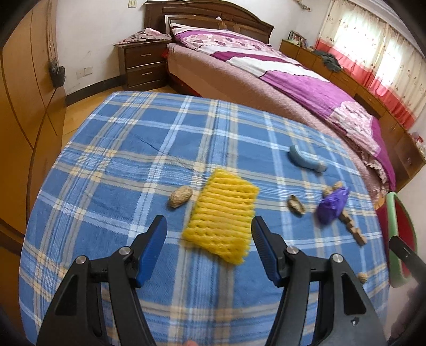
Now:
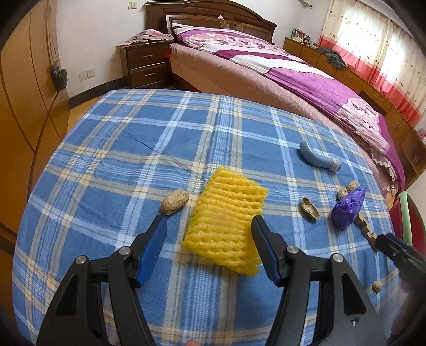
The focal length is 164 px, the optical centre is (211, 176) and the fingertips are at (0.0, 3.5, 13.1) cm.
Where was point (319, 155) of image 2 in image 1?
[307, 157]
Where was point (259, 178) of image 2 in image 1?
[252, 177]
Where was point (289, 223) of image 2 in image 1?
[277, 216]
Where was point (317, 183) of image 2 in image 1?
[304, 182]
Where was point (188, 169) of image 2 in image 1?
[190, 168]
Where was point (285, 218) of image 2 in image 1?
[274, 211]
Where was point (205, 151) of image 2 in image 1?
[205, 153]
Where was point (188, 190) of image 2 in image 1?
[192, 186]
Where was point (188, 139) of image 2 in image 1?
[190, 142]
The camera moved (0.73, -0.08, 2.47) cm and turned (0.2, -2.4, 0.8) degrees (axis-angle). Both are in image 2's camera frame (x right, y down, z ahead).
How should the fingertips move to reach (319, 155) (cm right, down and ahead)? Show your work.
In image 1: (307, 157)
Lens distortion: too large to triangulate
Depth by eye ≈ 18.5 cm
Right of the camera ≈ 14.6 cm
Down from the camera ≈ -2.8 cm
Offset = (right, down, depth) - fingertips = (14.6, -2.8, 18.5) - (0.0, 3.5, 13.1) = (14.6, -6.3, 5.4) cm
If I closed now, would that point be between the fingertips? no
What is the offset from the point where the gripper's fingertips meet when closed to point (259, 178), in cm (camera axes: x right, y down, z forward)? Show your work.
In image 1: (252, 177)
Lens distortion: small
Corrected for the turn = (252, 177) rotated by (-0.2, 2.4, -0.8) degrees = (259, 177)
Parallax in y = 177 - 178 = -1 px, too small to triangulate
Depth by eye ≈ 16.5 cm
Right of the camera ≈ 5.0 cm
Down from the camera ≈ 0.2 cm
Offset = (right, down, depth) - fingertips = (5.0, 0.2, 16.5) - (0.0, 3.5, 13.1) = (5.0, -3.3, 3.4) cm
If I closed now, would that point be between the fingertips? no
